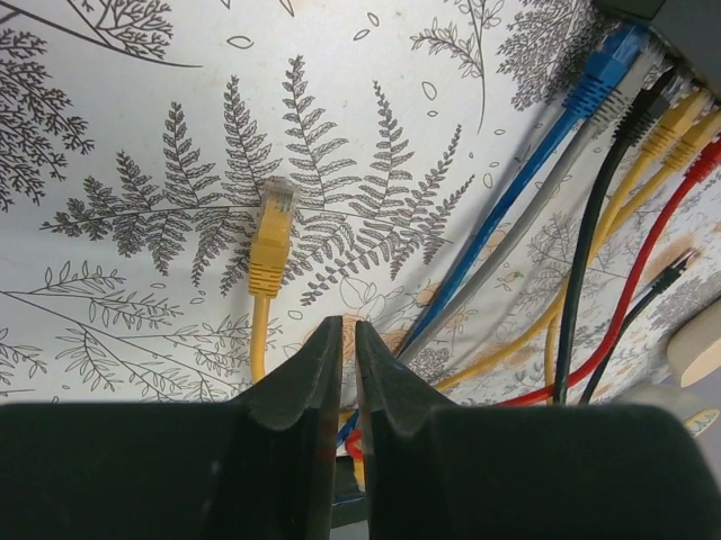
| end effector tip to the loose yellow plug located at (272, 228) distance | 4.3 cm |
